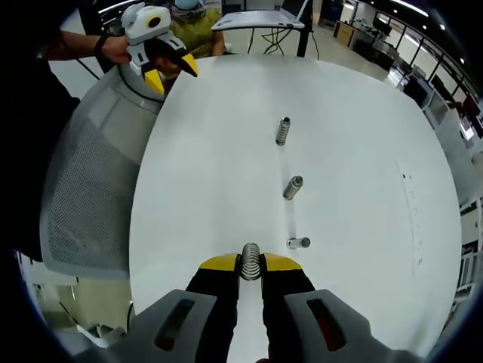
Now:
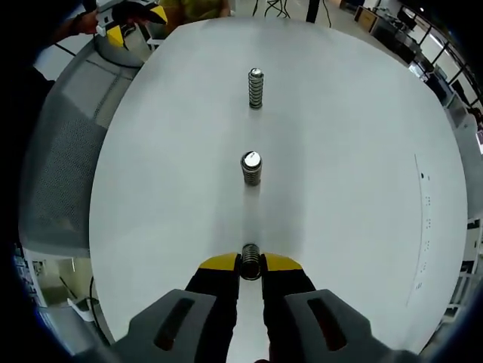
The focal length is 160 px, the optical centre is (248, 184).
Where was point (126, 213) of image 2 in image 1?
[182, 231]
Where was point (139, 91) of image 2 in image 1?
[172, 125]
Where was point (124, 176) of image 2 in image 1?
[176, 200]
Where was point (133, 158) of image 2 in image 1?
[183, 185]
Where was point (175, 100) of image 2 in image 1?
[214, 136]
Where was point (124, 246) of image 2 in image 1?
[180, 261]
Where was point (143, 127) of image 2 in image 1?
[187, 158]
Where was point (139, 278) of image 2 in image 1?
hidden
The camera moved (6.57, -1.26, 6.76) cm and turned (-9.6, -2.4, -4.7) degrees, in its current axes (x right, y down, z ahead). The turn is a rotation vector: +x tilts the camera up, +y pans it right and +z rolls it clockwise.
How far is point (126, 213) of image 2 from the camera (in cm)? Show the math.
Same point in image 1: (182, 231)
Lens distortion: too large to triangulate
Depth by eye ≈ 16.2 cm
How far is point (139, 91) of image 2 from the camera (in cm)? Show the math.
Same point in image 1: (172, 125)
Lens distortion: too large to triangulate
Depth by eye ≈ 20.9 cm
